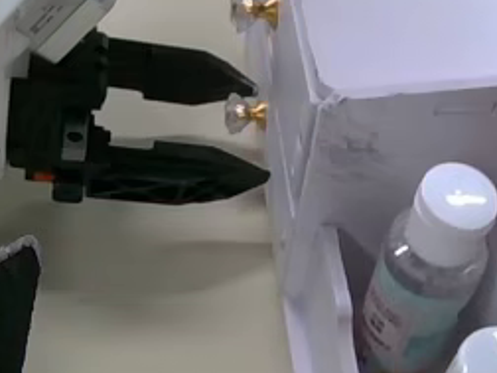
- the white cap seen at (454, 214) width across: 20 mm
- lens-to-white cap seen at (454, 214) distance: 204 mm
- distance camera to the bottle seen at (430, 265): 215 mm
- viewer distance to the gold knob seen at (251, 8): 285 mm
